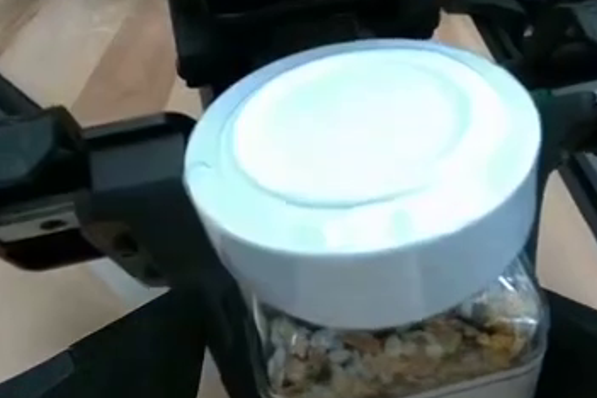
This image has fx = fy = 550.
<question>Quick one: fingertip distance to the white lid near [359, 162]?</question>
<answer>2.0 in</answer>
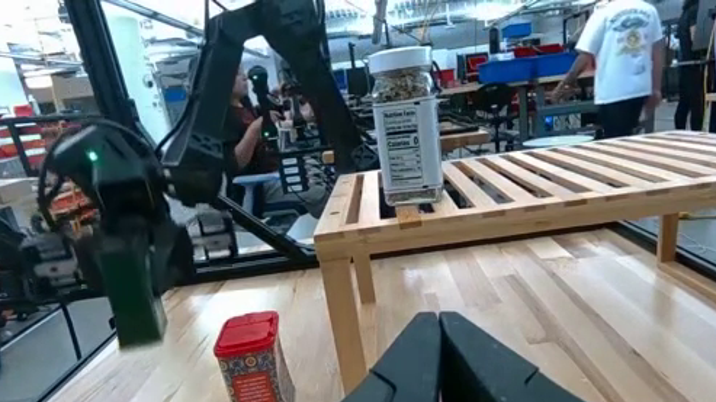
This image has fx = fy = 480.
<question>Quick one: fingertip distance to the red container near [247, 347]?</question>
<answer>11.4 in</answer>
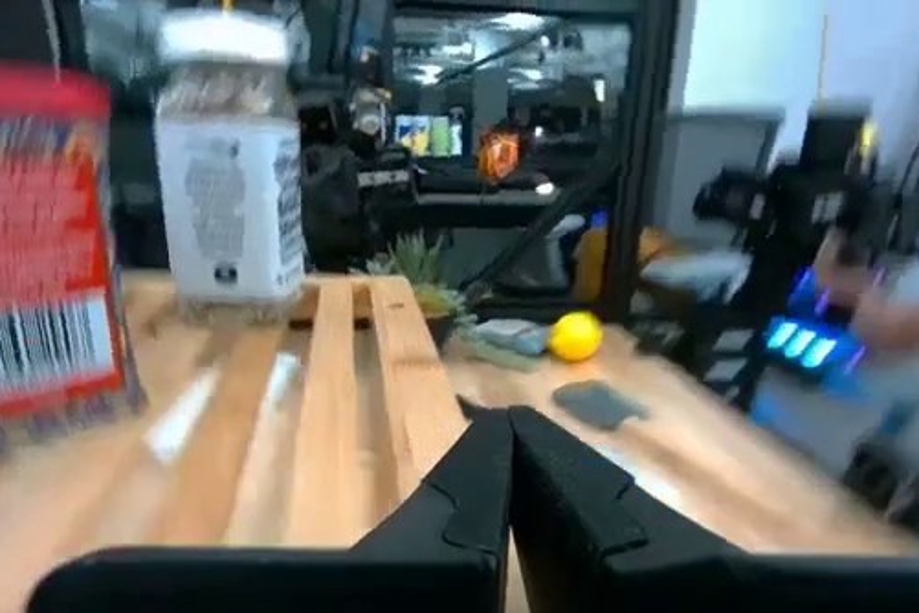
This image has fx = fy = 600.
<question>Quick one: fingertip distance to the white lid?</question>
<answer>7.0 in</answer>
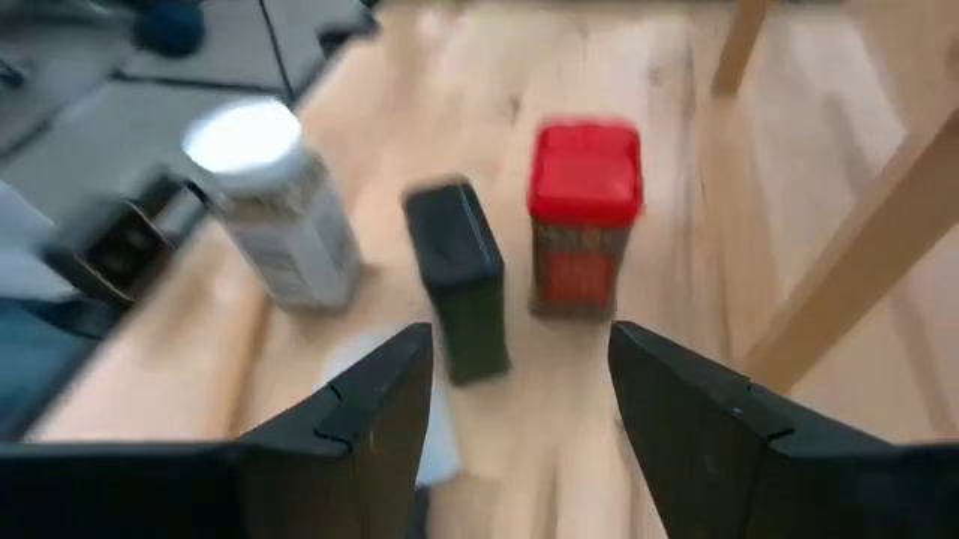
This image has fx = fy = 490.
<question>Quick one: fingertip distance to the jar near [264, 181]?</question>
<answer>5.5 in</answer>
